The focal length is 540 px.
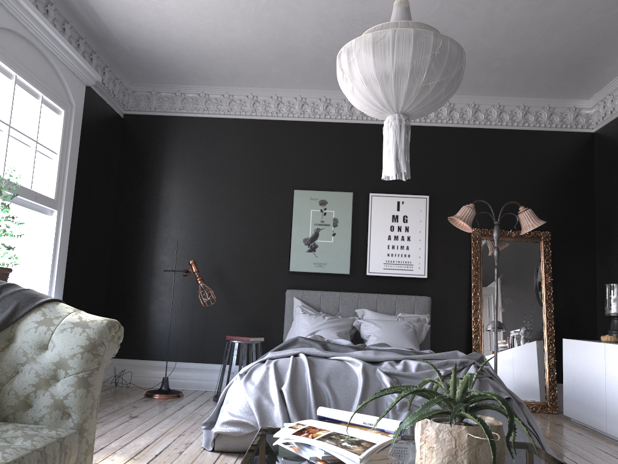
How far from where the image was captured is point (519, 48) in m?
5.65

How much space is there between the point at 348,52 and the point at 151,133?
15.2 ft

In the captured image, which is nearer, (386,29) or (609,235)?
(386,29)

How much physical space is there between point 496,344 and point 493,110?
119 inches

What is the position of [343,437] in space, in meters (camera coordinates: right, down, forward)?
(0.10, 0.60, 1.64)

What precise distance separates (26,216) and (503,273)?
5.46 meters

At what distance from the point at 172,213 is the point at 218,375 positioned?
215cm

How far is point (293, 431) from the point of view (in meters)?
1.70

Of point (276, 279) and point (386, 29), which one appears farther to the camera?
point (276, 279)

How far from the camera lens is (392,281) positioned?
6756 mm

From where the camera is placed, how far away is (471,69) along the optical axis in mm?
6199

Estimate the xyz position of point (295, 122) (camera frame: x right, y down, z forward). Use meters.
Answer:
(-0.18, -1.58, 7.06)

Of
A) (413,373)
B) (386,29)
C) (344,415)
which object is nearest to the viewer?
(344,415)

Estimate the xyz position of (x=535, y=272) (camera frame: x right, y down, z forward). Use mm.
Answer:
(2808, 373, 6649)

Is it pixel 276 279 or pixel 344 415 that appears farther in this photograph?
pixel 276 279

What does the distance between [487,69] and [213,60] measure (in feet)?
10.5

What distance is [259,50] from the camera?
6.00m

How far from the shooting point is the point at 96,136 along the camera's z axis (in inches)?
250

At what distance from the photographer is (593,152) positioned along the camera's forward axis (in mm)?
6895

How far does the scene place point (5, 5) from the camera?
167 inches

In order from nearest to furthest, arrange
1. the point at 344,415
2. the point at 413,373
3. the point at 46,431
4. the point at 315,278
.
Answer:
the point at 344,415, the point at 46,431, the point at 413,373, the point at 315,278

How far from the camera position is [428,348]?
21.3 ft

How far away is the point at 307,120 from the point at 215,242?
78.7 inches
